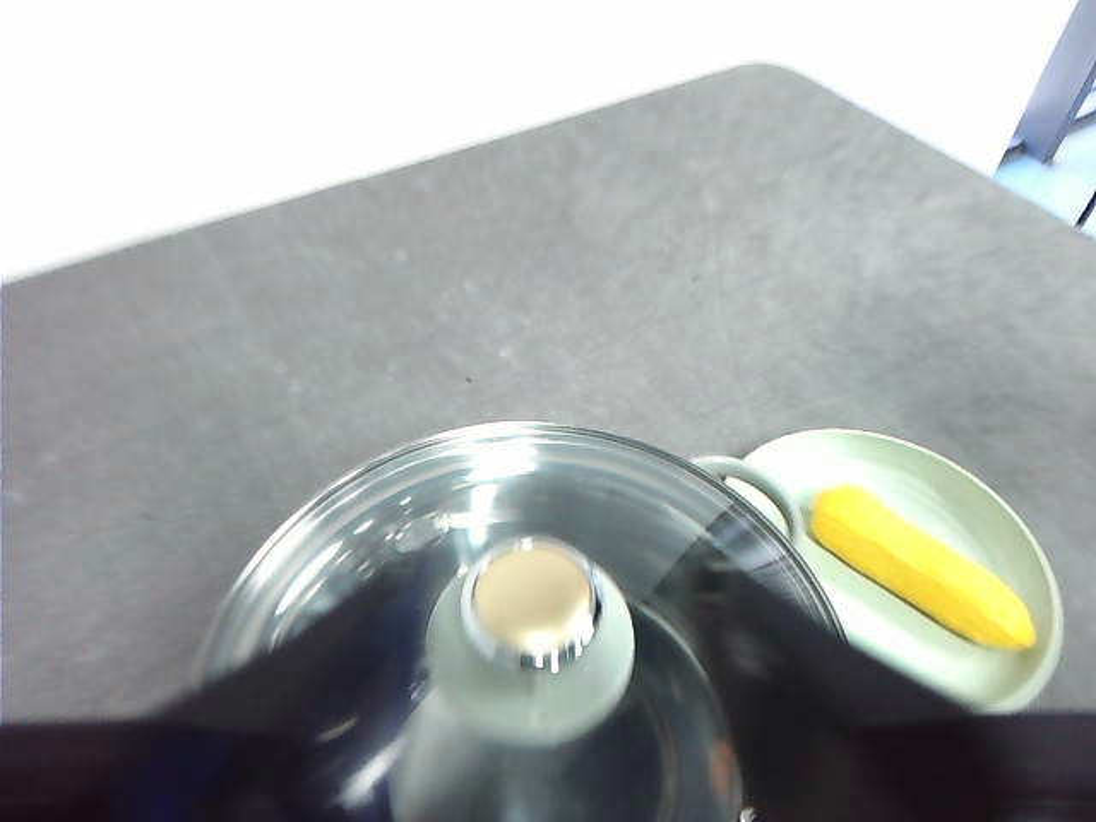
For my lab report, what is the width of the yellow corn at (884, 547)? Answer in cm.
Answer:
3.9 cm
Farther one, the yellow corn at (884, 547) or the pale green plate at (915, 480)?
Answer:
the pale green plate
